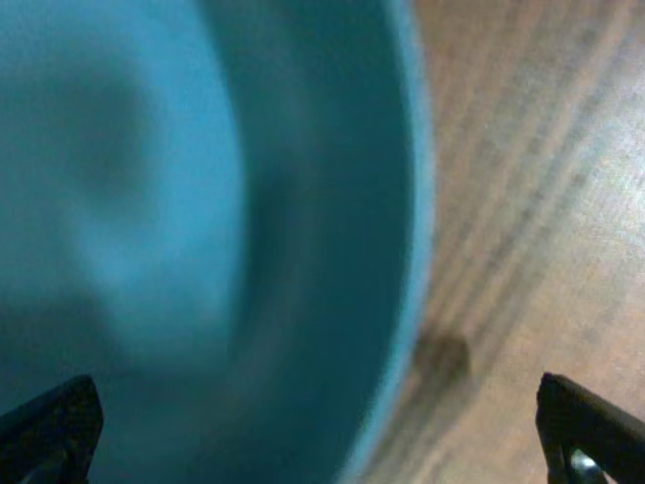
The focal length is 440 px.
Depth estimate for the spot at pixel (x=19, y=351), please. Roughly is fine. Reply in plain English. In this image, the depth of the spot at pixel (x=19, y=351) is roughly 14 centimetres.
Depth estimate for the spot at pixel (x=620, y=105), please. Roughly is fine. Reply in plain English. In this image, the depth of the spot at pixel (x=620, y=105) is roughly 10 centimetres.
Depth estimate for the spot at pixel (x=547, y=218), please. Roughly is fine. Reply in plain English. In this image, the depth of the spot at pixel (x=547, y=218) is roughly 11 centimetres.
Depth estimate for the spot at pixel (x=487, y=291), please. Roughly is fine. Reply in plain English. In this image, the depth of the spot at pixel (x=487, y=291) is roughly 11 centimetres.
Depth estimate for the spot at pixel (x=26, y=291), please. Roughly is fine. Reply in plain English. In this image, the depth of the spot at pixel (x=26, y=291) is roughly 13 centimetres.
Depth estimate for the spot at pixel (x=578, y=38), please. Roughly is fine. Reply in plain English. In this image, the depth of the spot at pixel (x=578, y=38) is roughly 10 centimetres.
